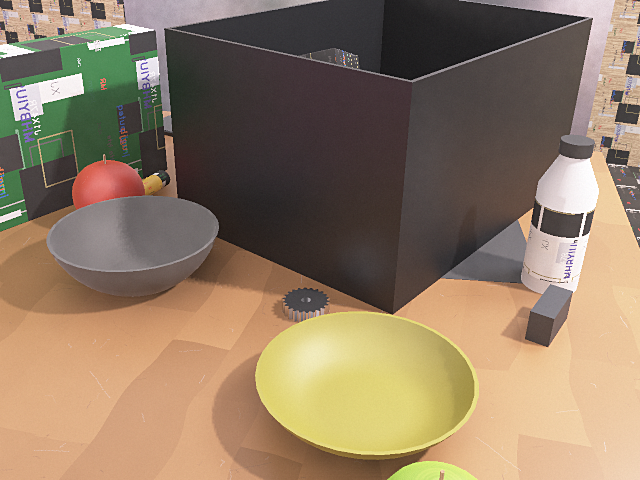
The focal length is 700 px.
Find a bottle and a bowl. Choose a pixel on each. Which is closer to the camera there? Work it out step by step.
Bottle: at (561, 218), depth ≈ 64.9 cm
Bowl: at (133, 243), depth ≈ 73.9 cm
Depths: 64.9 < 73.9
Closer to the camera: bottle
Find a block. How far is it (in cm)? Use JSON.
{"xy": [548, 315], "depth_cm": 60.2}
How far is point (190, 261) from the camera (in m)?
0.638
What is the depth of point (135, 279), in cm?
61.6
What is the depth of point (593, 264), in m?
0.746
